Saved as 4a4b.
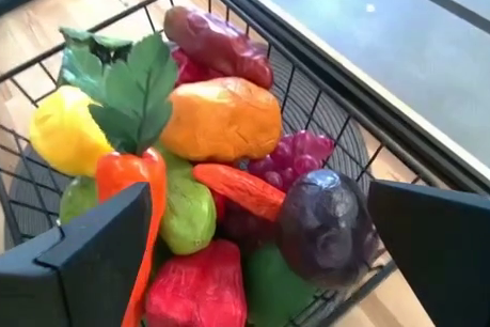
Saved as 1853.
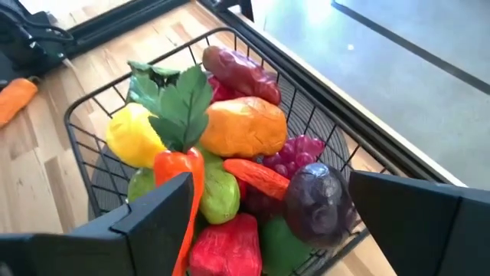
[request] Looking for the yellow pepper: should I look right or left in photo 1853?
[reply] left
